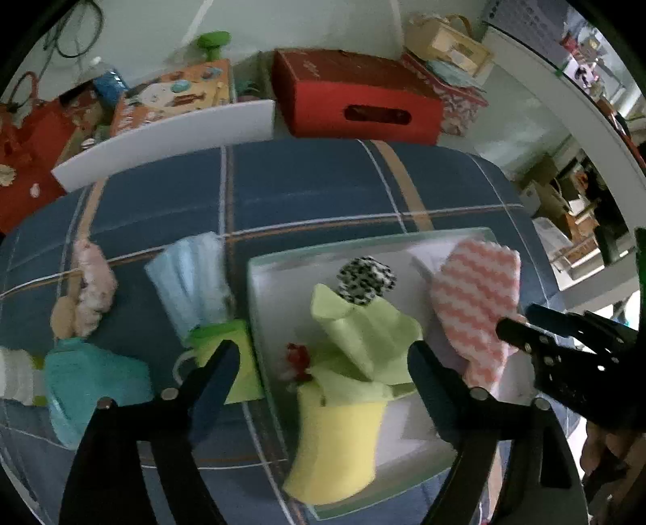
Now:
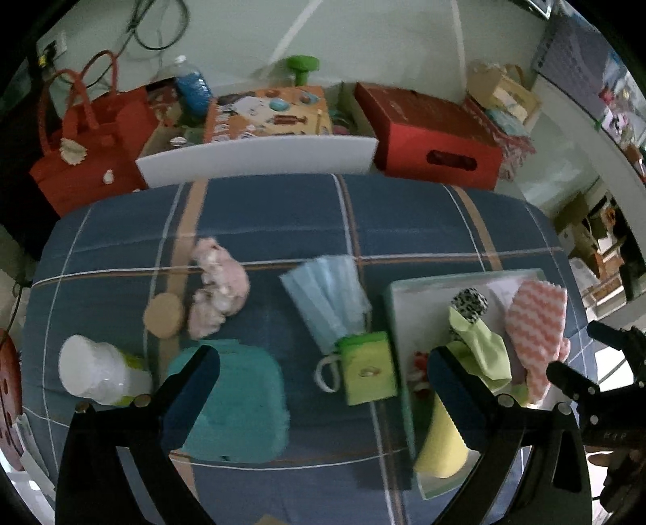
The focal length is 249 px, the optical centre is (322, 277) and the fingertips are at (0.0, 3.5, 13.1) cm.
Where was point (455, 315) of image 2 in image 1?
[325, 296]
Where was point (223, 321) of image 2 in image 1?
[100, 318]
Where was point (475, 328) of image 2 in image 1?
[363, 311]
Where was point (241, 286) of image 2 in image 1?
[107, 282]
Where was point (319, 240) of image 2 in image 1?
[191, 220]
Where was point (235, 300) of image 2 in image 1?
[103, 297]
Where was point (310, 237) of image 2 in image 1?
[182, 219]
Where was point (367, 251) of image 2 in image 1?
[242, 225]
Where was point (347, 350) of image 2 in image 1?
[199, 344]
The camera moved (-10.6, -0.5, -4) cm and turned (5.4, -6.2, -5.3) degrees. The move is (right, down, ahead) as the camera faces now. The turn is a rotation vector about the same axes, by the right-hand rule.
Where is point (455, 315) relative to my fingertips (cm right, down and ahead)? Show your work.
In image 1: (325, 296)
Lens distortion: too large to triangulate
Estimated depth ≈ 20.6 cm
Right of the camera ≈ 12.4 cm
Down from the camera ≈ 3.5 cm
Offset = (right, down, depth) − fingertips = (12.4, 3.5, 20.6) − (0.0, 3.5, 13.1) = (12.4, 0.0, 7.5) cm
If I closed now, would that point be between the fingertips? no
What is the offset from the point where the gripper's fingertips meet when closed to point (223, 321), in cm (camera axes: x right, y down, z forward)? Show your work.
In image 1: (100, 318)
Lens distortion: too large to triangulate
Estimated depth ≈ 22.4 cm
Right of the camera ≈ -9.5 cm
Down from the camera ≈ 4.2 cm
Offset = (right, down, depth) − fingertips = (-9.5, 4.2, 22.4) − (0.0, 3.5, 13.1) = (-9.5, 0.7, 9.3) cm
If I closed now, would that point be between the fingertips? no
